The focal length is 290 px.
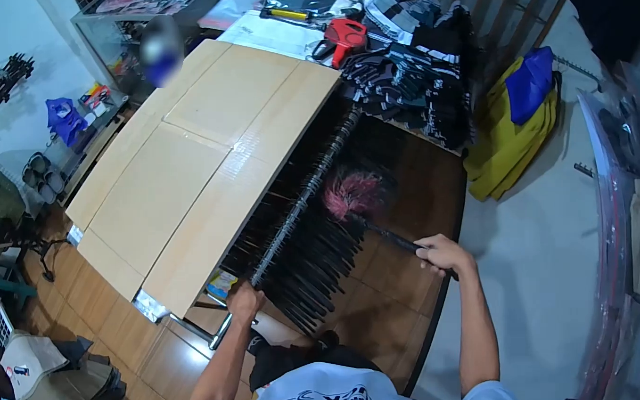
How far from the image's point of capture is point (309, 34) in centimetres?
85.4

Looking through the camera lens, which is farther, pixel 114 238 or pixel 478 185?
pixel 478 185

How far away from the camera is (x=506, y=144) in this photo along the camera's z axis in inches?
41.14

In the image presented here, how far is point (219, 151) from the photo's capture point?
2.152ft

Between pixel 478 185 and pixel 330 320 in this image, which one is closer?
pixel 478 185

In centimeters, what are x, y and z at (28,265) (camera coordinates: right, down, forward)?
(-225.4, 47.7, 134.1)

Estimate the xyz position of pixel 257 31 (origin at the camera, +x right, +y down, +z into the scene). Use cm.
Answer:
(-19.3, -59.0, 86.2)

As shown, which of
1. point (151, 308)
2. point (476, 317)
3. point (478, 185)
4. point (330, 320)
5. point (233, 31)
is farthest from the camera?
point (330, 320)

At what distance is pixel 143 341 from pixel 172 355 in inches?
8.74

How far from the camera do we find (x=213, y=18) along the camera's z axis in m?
1.05

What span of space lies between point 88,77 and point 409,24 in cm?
210.9

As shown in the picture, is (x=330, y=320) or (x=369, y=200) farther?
(x=330, y=320)

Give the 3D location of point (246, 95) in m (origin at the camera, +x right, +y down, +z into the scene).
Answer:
(-0.191, -0.284, 0.730)

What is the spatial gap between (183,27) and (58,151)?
142.9 cm

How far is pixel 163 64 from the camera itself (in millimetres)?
1181

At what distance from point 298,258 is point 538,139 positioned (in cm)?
102.2

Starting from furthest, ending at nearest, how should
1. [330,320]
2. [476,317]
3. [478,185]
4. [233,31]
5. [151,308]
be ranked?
[330,320]
[478,185]
[233,31]
[151,308]
[476,317]

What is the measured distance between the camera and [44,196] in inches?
50.27

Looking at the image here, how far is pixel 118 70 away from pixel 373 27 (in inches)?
71.70

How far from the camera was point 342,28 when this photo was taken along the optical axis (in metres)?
0.79

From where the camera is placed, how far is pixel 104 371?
1.13 metres

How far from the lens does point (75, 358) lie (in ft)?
3.69

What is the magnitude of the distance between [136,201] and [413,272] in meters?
1.42
